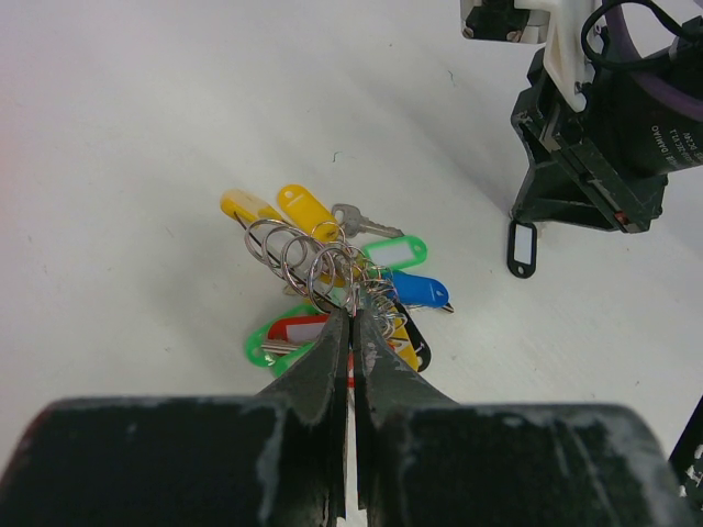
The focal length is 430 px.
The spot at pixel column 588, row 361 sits twelve inches from the camera.
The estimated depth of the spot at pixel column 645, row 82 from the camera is seven inches.
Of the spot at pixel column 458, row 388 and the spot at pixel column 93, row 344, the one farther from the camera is the spot at pixel column 458, row 388.
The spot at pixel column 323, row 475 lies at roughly two inches from the camera.
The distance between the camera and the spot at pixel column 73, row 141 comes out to ten inches.
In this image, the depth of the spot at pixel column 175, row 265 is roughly ten inches.
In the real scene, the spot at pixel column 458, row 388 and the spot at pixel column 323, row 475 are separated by nine inches, point to point.
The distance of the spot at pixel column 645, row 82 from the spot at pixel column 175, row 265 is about ten inches.
